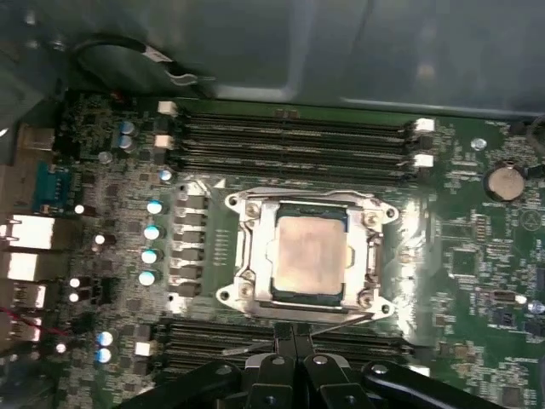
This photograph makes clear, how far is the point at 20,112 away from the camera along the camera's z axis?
159 millimetres

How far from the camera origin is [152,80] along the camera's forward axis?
0.641ft

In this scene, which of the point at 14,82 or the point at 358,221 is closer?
the point at 14,82

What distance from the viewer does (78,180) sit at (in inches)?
8.13

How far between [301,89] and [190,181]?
0.085 metres

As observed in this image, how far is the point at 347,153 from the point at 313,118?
30 millimetres

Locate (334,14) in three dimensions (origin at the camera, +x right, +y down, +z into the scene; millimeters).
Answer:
(24, -74, 128)

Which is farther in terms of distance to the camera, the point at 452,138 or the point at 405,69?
the point at 452,138

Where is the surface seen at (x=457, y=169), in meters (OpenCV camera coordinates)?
(0.113, -0.024, 0.203)

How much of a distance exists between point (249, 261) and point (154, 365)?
0.077m

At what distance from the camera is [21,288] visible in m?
0.185

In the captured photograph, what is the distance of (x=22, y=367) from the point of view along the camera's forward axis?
0.187m

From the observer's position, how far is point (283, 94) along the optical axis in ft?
0.669

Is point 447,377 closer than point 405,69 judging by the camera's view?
No

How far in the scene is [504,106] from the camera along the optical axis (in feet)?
0.632

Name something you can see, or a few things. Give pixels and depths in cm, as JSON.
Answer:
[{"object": "coin battery", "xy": [508, 181], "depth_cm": 19.6}, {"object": "thin metal locking lever", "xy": [346, 324], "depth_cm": 19.4}, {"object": "cpu cover", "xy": [253, 256], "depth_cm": 19.5}]

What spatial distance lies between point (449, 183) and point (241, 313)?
14.6 centimetres

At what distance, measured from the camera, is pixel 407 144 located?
7.65 inches
